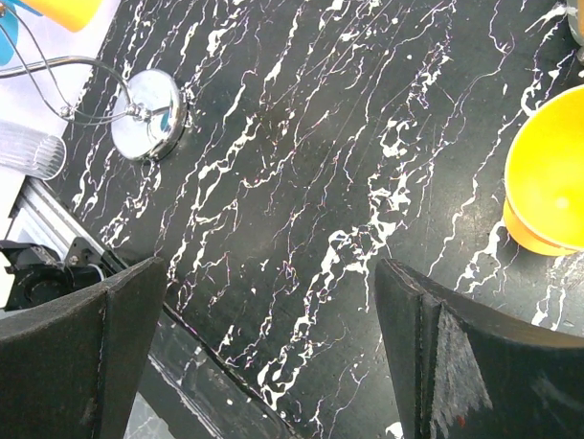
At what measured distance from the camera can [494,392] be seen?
2.66 inches

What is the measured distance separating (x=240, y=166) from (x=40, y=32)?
1.463 ft

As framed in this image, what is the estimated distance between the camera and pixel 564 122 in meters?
0.207

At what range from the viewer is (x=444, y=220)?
0.364m

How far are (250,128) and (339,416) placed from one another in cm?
35.1

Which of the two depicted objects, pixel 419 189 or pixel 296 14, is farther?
pixel 296 14

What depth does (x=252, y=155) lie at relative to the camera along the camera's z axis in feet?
1.575

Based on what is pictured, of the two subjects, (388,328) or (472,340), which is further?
(388,328)

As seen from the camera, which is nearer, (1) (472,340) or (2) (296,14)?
(1) (472,340)

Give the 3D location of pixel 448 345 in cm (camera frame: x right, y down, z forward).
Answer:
(3.6, 2.9, 8.5)

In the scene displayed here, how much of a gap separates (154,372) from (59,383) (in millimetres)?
492

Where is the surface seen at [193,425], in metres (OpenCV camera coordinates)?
(-0.124, 0.260, 0.472)

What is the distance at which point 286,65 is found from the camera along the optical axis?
0.472 m

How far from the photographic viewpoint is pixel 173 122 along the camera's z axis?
1.752ft

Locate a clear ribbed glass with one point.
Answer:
(20,145)

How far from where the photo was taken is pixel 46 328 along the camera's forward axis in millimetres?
75

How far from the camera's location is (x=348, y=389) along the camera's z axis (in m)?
0.387

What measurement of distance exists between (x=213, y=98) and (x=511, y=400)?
1.717 feet
